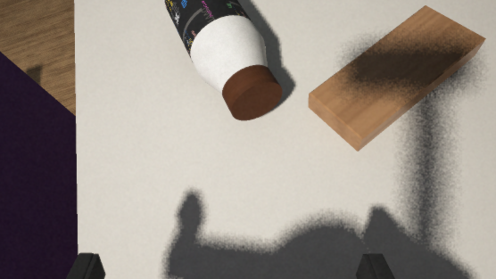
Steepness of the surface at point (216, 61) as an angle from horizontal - 41 degrees
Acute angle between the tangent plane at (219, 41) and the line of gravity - 66 degrees
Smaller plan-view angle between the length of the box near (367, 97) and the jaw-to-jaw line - 36 degrees
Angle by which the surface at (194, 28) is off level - 37 degrees
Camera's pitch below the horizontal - 62 degrees
